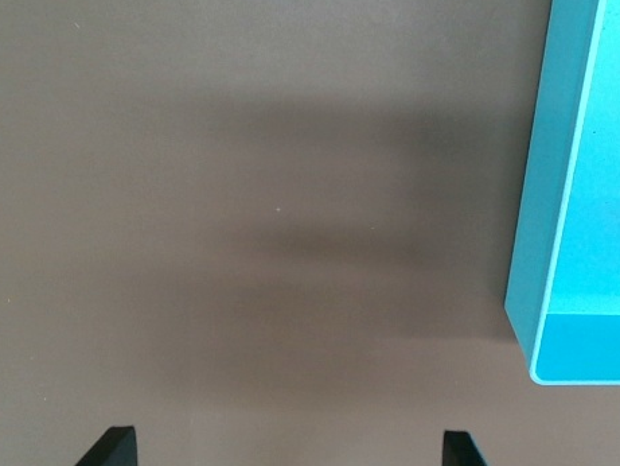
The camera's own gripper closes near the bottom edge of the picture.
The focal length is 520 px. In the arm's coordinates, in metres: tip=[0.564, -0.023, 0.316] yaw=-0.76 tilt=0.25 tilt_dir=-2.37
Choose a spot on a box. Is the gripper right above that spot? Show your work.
Box: pixel (541, 198)
Going straight down, the gripper lands at: (315, 194)
Offset right in the image ≈ 0.178 m
Offset up in the image ≈ 0.010 m
Image right, in the arm's axes = (cos(yaw), sin(yaw)) = (cos(-0.76), sin(-0.76)) = (0.725, -0.689)
Image up, in the arm's axes = (-sin(yaw), cos(yaw)) = (0.689, 0.725)
Move = offset right · image right + offset up · image up = 0.178 · (0.725, -0.689) + 0.010 · (0.689, 0.725) = (0.136, -0.115) m
Goal = tip + move = (0.564, -0.023) + (0.136, -0.115) = (0.700, -0.138) m
Distance to move = √(0.136² + (-0.115)²) = 0.178 m
Lined up (within 0.02 m)? 0.178 ≥ 0.02, so no
